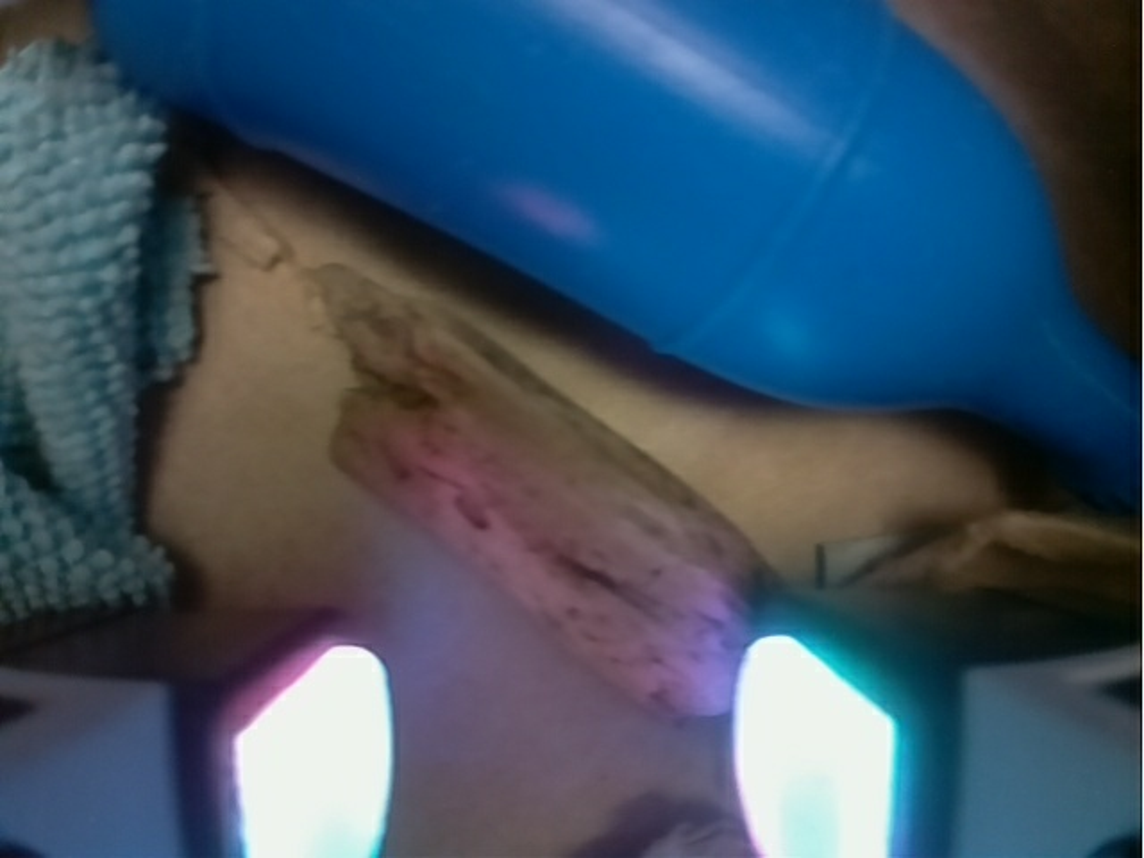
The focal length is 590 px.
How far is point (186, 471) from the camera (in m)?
0.067
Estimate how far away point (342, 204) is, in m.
0.065
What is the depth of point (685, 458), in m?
0.071
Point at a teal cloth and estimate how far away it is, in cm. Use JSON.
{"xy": [72, 356], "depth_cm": 5.3}
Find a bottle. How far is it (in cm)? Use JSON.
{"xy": [680, 159], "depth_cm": 4.0}
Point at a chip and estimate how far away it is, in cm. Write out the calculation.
Location: (535, 519)
Edge pixels: (468, 556), (582, 411)
Apparent span = √((582 − 468)² + (556 − 411)²) = 184 px
True span ≈ 1.9 cm
Depth = focal length × true span ÷ apparent span = 590 × 1.9 ÷ 184 = 6.1 cm
